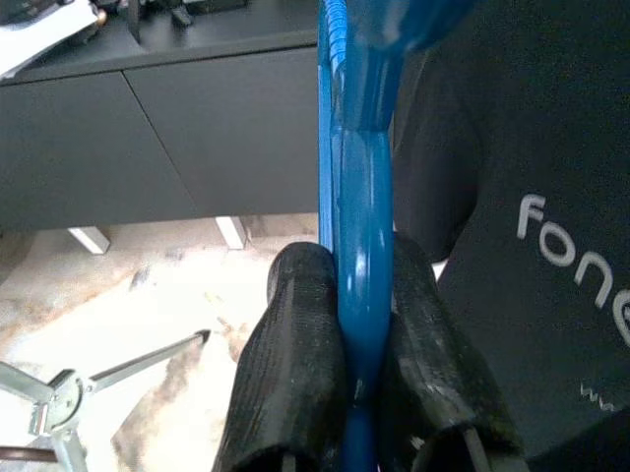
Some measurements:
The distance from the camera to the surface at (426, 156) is 29 cm.
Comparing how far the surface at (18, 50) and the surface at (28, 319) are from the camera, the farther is the surface at (28, 319).
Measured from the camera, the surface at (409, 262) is 8 cm away.
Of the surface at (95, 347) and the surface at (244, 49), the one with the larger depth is the surface at (95, 347).
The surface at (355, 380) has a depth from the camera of 7 cm.
